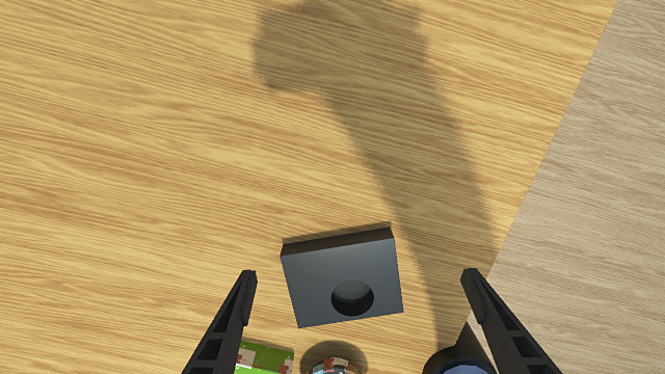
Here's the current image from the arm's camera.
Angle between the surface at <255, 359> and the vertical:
0°
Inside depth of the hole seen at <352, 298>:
2.2cm
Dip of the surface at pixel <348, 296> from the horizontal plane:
0°
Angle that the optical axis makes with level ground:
72°
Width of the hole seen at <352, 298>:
4.7cm
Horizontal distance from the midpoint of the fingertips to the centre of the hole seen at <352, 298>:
15.0cm
